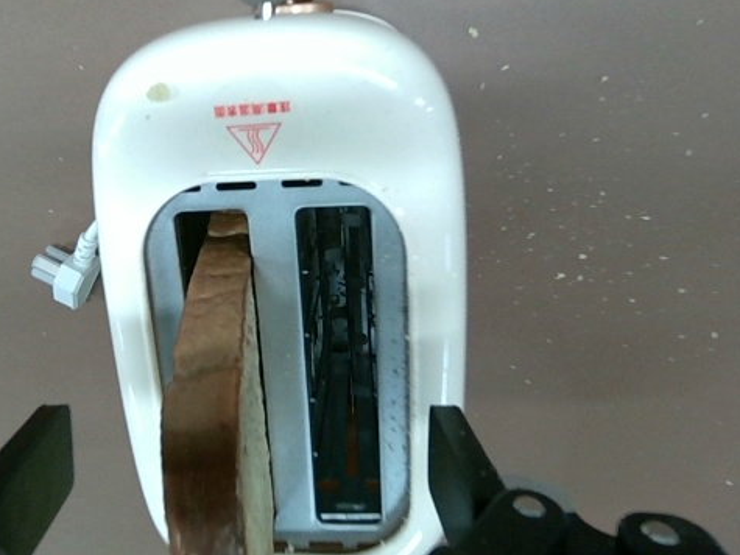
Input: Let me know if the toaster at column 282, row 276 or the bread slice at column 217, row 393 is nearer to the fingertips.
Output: the bread slice
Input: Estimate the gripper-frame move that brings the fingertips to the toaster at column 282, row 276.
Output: right 0.008 m, up 0.027 m, forward 0.052 m
